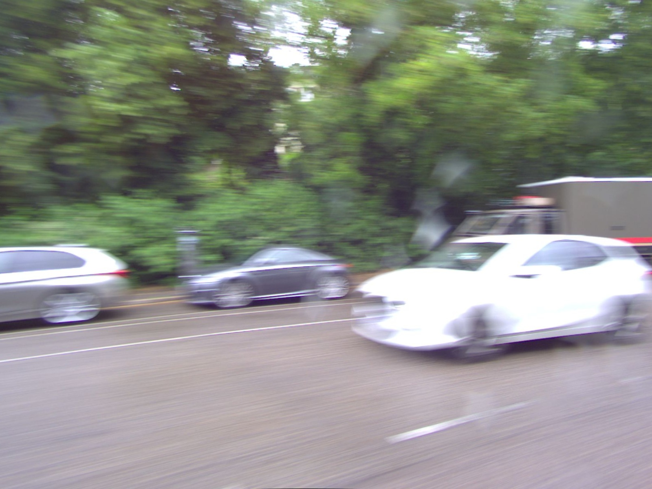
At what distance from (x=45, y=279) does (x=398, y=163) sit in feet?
48.3

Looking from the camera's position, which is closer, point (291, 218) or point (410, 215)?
point (291, 218)

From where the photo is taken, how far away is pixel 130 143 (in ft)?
41.7

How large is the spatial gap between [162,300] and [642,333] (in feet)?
29.9

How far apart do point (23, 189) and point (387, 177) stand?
13.7m

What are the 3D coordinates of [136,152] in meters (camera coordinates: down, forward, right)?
(-2.92, 13.03, -6.28)

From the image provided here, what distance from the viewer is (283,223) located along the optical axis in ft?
44.0

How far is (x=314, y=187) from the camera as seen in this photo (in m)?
16.2

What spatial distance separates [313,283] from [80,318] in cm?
498

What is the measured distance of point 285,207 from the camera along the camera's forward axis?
13.7 meters

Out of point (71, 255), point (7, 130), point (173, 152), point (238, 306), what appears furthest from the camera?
point (173, 152)

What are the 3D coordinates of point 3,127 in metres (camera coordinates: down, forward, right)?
(-3.39, 11.70, -9.74)

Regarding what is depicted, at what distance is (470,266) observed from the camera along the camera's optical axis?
5666 mm

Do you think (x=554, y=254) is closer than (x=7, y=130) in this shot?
Yes

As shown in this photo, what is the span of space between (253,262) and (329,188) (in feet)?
22.6

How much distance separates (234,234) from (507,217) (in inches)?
342

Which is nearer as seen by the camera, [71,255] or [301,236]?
[71,255]

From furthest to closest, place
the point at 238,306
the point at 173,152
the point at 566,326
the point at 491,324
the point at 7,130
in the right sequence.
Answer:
the point at 173,152, the point at 7,130, the point at 238,306, the point at 566,326, the point at 491,324

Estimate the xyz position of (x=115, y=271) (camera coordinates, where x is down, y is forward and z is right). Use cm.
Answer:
(51, 777, -419)

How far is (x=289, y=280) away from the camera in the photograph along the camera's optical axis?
951 cm

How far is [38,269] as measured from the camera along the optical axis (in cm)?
695

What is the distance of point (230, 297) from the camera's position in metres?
9.08

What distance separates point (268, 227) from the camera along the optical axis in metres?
13.1
